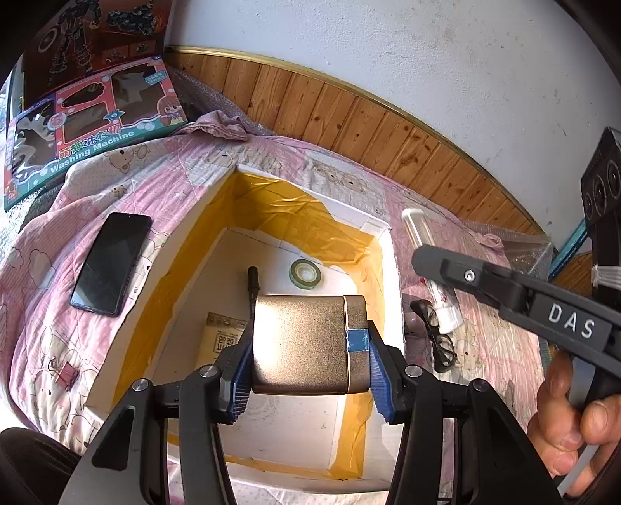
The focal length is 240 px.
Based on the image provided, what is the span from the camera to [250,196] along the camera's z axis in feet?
1.018

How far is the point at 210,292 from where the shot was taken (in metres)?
0.290

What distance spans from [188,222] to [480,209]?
905mm

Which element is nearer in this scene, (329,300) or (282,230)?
(329,300)

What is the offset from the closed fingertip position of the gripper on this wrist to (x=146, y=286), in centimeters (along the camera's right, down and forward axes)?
(-13.0, -1.6, 2.7)

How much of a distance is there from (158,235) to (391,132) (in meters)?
0.630

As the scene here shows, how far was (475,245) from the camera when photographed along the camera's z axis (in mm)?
719

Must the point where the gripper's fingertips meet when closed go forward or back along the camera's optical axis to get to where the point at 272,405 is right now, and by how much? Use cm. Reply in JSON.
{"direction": "forward", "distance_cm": 10.1}

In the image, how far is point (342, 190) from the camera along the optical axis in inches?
22.32

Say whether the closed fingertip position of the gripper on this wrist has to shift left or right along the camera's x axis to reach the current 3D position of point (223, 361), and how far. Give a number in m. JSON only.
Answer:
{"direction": "left", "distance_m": 0.033}

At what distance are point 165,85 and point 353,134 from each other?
54.0 cm

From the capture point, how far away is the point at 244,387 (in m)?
0.079

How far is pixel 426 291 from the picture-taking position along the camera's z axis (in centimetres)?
44.4

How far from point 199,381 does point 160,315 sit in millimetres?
174

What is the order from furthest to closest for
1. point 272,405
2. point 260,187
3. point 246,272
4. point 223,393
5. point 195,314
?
point 246,272
point 260,187
point 195,314
point 272,405
point 223,393

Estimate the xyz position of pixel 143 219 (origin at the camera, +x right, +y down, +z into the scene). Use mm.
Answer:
(-267, -69, 307)

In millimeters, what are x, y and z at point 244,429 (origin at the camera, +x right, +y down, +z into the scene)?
(-71, 178, 204)

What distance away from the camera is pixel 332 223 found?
1.069 feet

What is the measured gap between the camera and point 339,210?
12.10 inches

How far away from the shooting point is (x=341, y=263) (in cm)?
38.0

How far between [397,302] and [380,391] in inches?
6.39

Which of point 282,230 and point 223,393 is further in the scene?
point 282,230

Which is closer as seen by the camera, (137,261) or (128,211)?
(137,261)

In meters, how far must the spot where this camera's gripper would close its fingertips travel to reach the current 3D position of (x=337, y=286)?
0.245

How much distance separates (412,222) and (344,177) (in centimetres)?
51.7

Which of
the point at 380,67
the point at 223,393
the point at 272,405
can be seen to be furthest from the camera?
the point at 380,67

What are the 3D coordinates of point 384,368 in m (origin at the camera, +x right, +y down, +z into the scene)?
(0.027, 0.039, 0.078)
